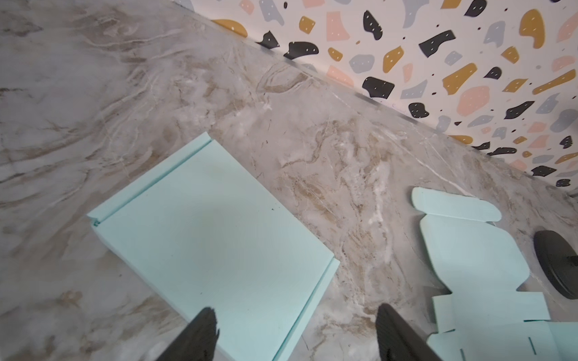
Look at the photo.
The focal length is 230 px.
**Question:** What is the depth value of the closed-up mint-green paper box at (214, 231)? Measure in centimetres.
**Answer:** Approximately 17.1 centimetres.

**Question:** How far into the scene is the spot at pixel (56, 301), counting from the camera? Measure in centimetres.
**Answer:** Approximately 15.5 centimetres.

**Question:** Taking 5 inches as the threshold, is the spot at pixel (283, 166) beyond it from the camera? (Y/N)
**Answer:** Y.

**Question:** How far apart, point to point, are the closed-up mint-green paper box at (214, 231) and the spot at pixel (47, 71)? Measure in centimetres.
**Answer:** Approximately 21.2 centimetres.

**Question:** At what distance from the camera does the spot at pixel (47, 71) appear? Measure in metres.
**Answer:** Approximately 0.217 metres.

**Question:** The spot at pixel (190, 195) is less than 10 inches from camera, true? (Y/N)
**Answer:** Y.

